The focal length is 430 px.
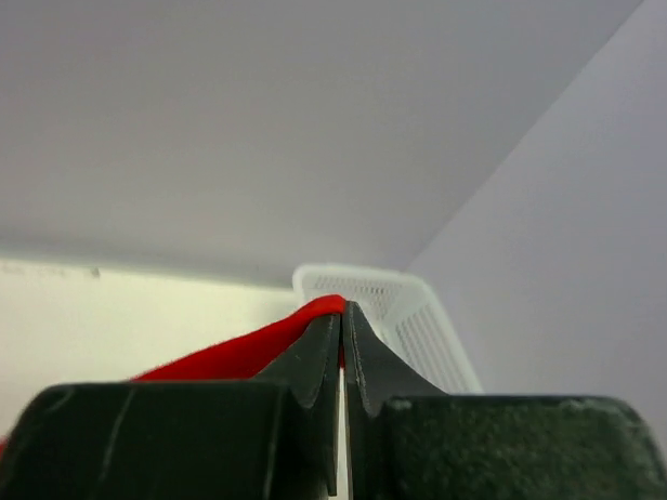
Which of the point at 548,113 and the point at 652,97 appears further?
the point at 548,113

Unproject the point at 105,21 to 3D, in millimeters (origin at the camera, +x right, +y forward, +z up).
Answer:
(-202, 385, 203)

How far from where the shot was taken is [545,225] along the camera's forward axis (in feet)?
1.869

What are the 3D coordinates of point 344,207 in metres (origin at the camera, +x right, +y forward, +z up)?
(0.017, 0.637, 0.063)

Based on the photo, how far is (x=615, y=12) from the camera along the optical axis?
19.48 inches

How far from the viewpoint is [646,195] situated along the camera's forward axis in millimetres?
467

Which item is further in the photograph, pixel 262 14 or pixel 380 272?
pixel 380 272

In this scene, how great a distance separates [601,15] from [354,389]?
0.603 meters

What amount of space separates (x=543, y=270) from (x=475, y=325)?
138mm

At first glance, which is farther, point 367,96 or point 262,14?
point 367,96

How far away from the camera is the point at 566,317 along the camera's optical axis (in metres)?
0.527

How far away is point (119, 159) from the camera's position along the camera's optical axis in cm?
49.0

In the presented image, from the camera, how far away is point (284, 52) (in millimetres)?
442

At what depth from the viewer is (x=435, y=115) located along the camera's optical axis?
0.546m

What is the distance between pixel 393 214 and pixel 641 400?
15.67 inches

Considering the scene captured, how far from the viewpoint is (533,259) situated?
1.901 ft

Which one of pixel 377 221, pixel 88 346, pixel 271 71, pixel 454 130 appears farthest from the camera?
pixel 377 221

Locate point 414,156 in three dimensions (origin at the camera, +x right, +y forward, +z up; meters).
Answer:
(0.112, 0.592, 0.130)

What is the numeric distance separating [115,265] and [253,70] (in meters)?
0.335

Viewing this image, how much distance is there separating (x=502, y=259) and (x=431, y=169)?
17.0cm

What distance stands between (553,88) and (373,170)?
0.263 meters

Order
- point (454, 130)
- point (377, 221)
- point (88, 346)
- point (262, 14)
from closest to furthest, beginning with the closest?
point (262, 14)
point (88, 346)
point (454, 130)
point (377, 221)

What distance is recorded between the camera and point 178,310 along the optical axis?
59.1 cm
